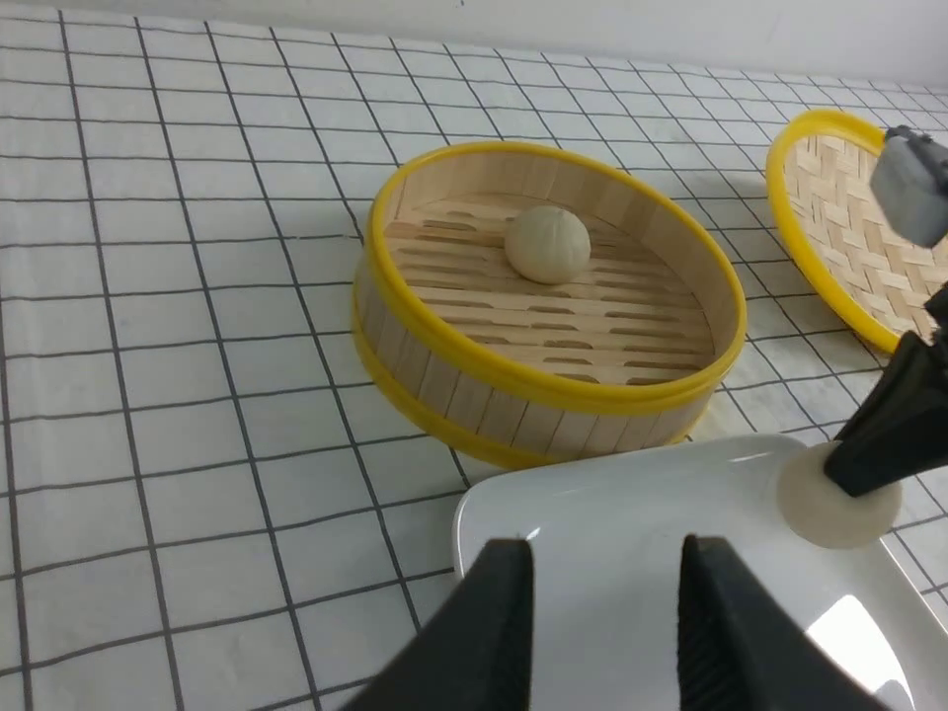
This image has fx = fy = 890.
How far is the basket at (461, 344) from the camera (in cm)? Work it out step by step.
Real size ~ 19.6 cm
Edge pixels: (364, 252), (725, 372)
Size in the image = sqrt((725 - 364)**2 + (372 - 252)**2) = 380 px
Depth = focal length * real size / size in the image = 890 * 19.6 / 380 = 45.9 cm
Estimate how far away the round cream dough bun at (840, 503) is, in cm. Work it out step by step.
Real size ~ 5.8 cm
Edge pixels: (782, 466), (885, 532)
Size in the image = sqrt((885 - 782)**2 + (532 - 466)**2) = 122 px
Depth = focal length * real size / size in the image = 890 * 5.8 / 122 = 42.3 cm
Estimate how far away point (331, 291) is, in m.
0.501
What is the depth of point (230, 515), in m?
0.387
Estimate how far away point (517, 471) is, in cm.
43.0
